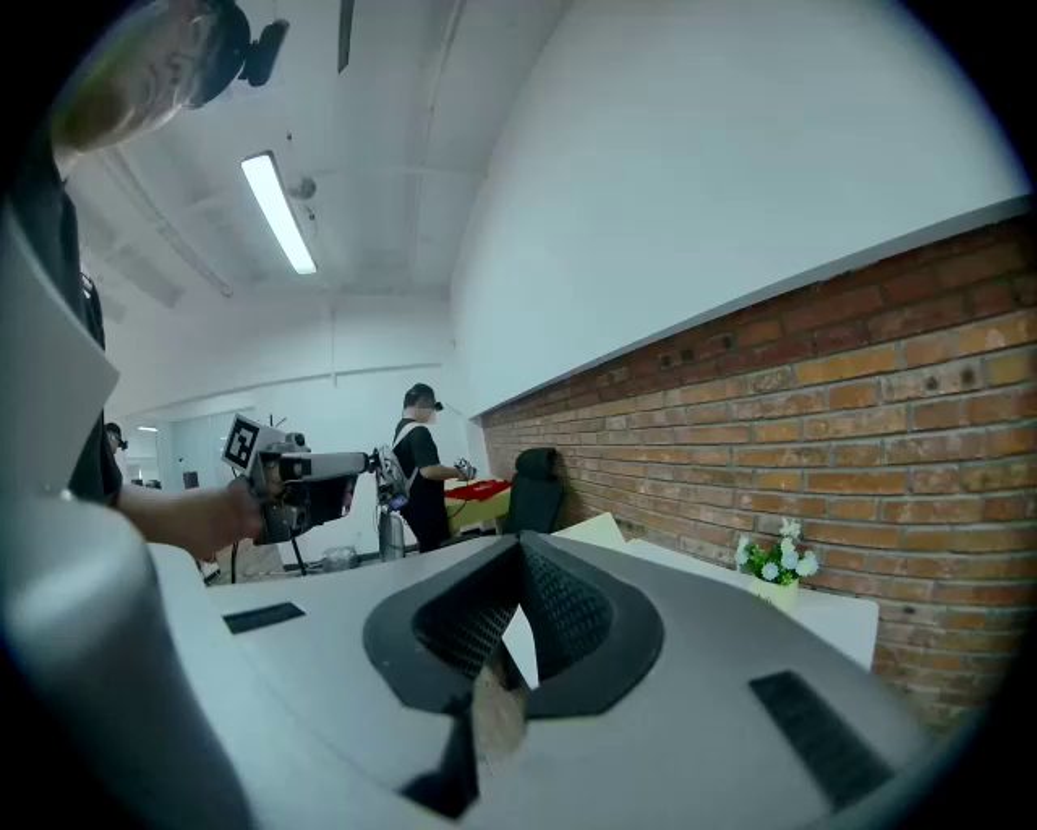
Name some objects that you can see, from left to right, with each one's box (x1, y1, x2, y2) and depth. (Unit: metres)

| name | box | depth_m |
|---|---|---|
| black cap | [403, 383, 442, 412] | 1.778 |
| red tray | [446, 480, 510, 501] | 1.987 |
| black office chair | [504, 447, 564, 533] | 1.302 |

